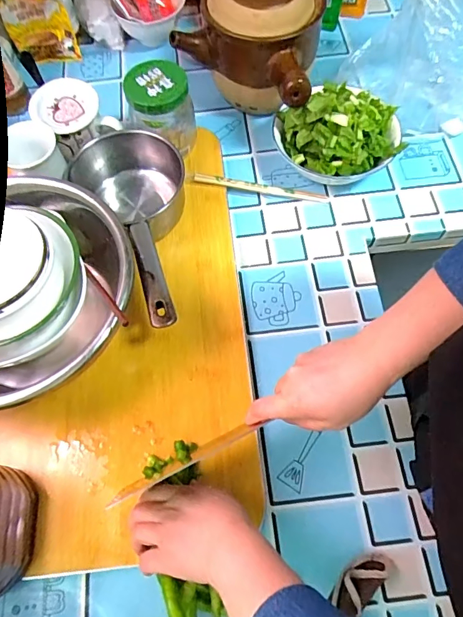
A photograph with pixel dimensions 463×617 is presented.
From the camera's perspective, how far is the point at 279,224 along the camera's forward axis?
2.097 feet

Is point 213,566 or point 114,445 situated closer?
point 213,566

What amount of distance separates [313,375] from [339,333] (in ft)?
0.671

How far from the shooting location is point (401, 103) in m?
0.700

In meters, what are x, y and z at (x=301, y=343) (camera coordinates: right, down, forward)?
(0.090, 0.045, 0.566)

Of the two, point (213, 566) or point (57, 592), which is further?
point (57, 592)

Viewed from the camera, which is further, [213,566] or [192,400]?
[192,400]

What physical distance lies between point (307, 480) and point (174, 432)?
0.160 metres

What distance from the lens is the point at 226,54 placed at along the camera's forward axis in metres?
0.635

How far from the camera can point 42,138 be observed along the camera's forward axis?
60.8cm

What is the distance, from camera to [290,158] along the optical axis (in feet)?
2.085

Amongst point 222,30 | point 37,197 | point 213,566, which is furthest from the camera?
point 222,30

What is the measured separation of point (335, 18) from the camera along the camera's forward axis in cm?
82.9

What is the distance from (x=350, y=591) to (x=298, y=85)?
59.0 cm

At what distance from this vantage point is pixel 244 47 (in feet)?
2.001

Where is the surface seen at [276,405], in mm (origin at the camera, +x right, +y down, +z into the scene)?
(39, 84, 383)

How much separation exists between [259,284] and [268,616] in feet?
1.288

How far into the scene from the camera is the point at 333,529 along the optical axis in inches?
18.63

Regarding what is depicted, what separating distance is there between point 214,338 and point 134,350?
100 millimetres

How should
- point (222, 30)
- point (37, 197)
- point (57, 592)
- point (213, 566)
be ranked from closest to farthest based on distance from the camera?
point (213, 566)
point (57, 592)
point (37, 197)
point (222, 30)

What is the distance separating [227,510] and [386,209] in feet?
1.551

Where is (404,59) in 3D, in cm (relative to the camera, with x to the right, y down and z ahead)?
(27.7, -39.8, 70.8)

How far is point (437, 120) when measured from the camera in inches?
27.54
